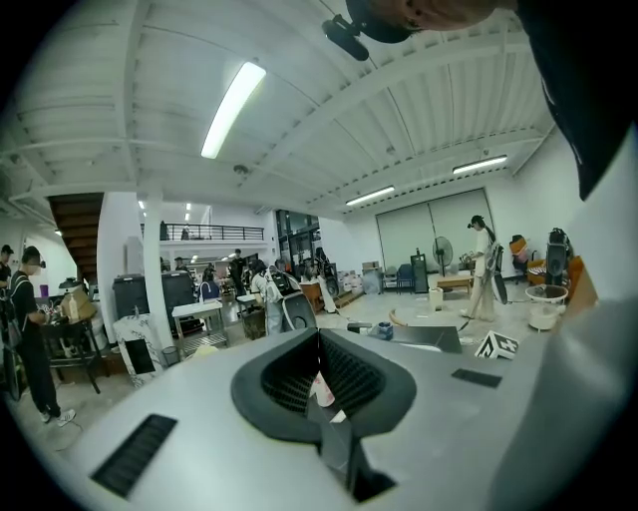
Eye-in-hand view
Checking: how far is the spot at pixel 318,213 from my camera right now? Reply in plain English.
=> Relative to the camera, the spot at pixel 318,213 sits at a depth of 4.273 m.
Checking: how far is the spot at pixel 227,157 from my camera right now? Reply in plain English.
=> Relative to the camera, the spot at pixel 227,157 sits at a depth of 1.813 m.
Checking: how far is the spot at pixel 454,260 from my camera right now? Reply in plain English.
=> Relative to the camera, the spot at pixel 454,260 sits at a depth of 3.408 m.
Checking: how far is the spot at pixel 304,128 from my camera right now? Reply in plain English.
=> Relative to the camera, the spot at pixel 304,128 sits at a depth of 1.453 m.
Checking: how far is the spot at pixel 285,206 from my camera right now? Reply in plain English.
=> Relative to the camera, the spot at pixel 285,206 sits at a depth of 3.532 m.
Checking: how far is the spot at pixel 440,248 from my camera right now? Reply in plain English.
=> Relative to the camera, the spot at pixel 440,248 sits at a depth of 3.464 m.
